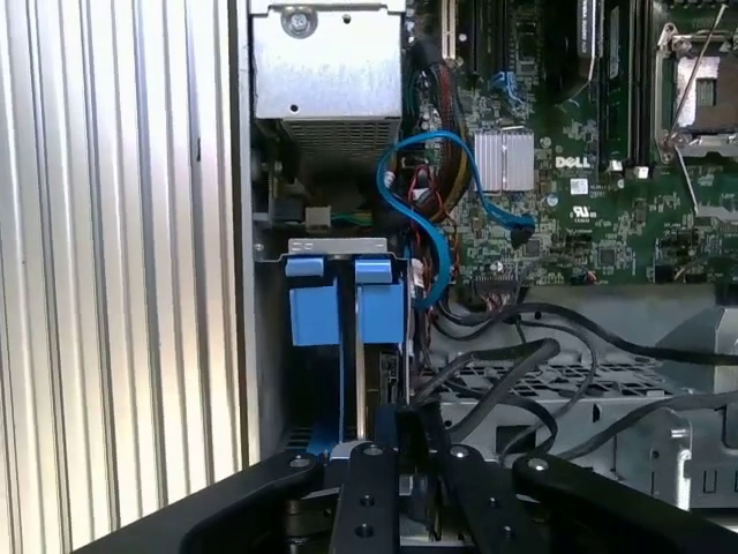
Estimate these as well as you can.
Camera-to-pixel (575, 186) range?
342 millimetres
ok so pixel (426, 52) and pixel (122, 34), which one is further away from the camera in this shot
Pixel (122, 34)
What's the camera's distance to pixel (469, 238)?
342 millimetres
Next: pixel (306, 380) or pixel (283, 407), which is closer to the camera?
Pixel (283, 407)
